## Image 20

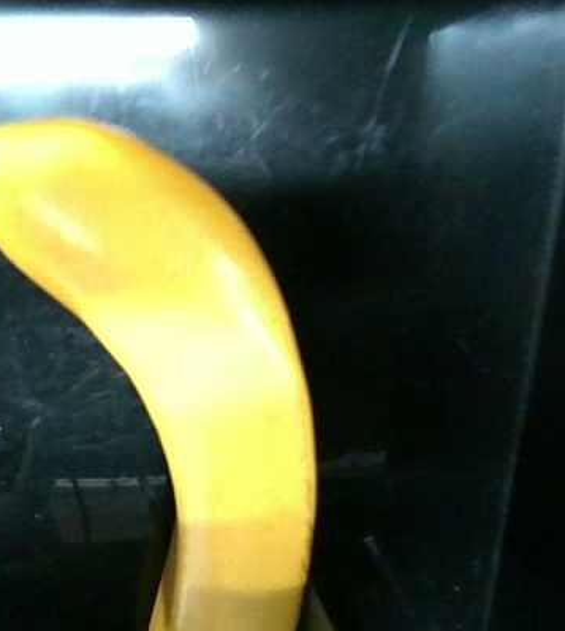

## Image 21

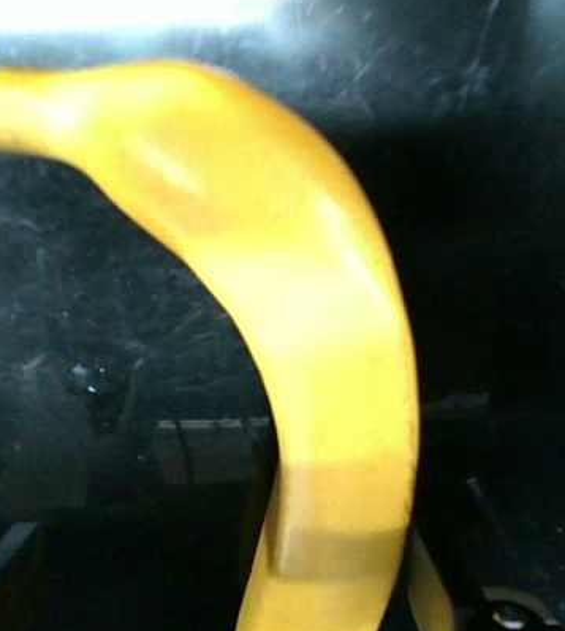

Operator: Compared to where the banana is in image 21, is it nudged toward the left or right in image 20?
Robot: Left.
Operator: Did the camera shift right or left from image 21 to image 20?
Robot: Right.
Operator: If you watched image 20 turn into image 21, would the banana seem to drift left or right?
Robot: Right.
